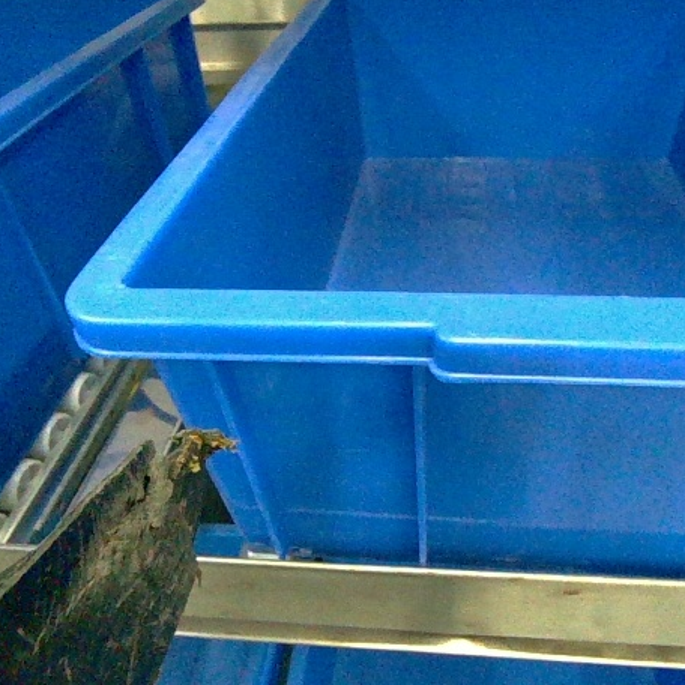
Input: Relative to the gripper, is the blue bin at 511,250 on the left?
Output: no
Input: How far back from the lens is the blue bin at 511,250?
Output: around 50.5 cm
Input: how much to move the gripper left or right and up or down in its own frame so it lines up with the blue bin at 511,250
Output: 7.4 cm to the right, 12.5 cm down
